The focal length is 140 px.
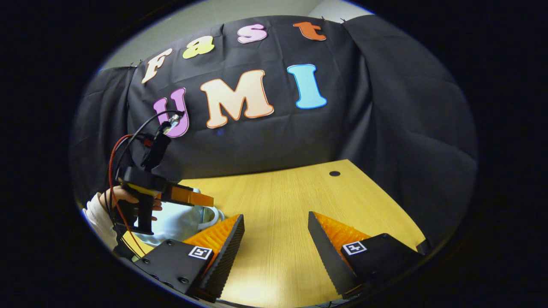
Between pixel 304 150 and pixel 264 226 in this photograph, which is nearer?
pixel 264 226

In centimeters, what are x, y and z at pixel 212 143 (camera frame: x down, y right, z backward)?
(-9.8, -34.8, -72.1)

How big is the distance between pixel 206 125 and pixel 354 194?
31.98 inches

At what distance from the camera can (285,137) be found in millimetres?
720

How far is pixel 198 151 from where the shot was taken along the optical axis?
2.420 feet

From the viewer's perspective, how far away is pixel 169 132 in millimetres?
657

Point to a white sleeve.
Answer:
[96, 214]

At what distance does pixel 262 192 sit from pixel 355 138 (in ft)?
2.09

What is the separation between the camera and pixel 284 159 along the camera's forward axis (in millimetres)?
773

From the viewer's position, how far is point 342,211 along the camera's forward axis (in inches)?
15.25

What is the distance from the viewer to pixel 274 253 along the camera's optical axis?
0.935 ft

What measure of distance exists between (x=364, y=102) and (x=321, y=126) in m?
0.36

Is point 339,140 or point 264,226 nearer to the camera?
point 264,226

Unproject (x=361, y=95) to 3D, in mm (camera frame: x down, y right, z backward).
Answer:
(-428, 525, -606)

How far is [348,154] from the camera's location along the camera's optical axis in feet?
2.48

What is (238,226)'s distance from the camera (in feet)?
0.40

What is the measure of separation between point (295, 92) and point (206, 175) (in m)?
0.79

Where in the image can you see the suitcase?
(180, 220)

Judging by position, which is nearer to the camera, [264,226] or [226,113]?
[264,226]
